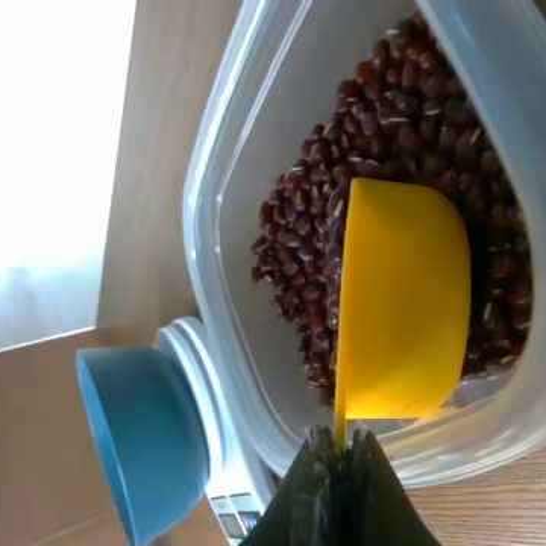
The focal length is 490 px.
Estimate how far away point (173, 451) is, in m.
0.358
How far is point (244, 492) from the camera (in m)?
0.385
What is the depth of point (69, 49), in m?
0.452
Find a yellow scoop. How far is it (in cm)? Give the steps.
Location: (405, 281)
Edges: (340, 311), (468, 317)
Apparent size = sqrt((468 - 340)^2 + (317 - 311)^2) = 128 px
Actual size ≈ 2.9 cm
Distance from the camera = focal length * actual size / apparent size = 490 * 2.9 / 128 = 11.1 cm
